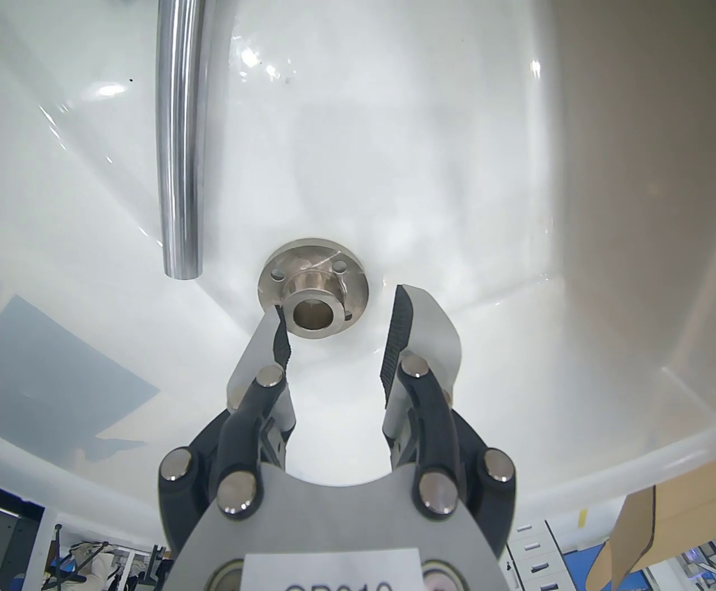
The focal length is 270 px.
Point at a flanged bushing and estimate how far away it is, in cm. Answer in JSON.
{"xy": [312, 295], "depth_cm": 12.1}
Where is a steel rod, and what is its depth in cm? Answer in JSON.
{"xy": [179, 140], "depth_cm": 9.5}
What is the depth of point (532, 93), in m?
0.100
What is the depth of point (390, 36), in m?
0.092
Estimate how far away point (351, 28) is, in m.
0.090
